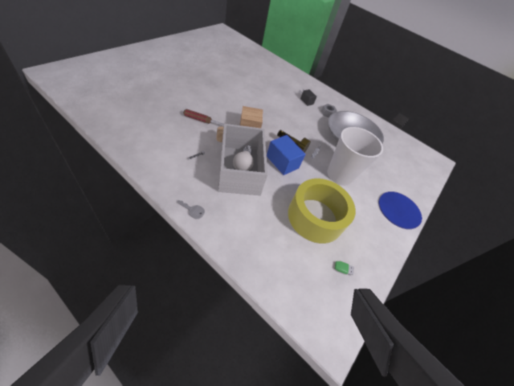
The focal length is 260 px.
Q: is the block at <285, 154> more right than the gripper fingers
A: yes
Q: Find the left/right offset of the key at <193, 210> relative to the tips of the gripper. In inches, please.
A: 3.6 inches left
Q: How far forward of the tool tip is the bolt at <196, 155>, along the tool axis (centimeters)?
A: 39.0 centimeters
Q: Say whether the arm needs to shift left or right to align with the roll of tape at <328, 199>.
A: right
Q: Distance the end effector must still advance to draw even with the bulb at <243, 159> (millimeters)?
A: 356 millimeters
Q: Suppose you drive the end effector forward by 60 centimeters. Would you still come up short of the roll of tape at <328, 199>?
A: no
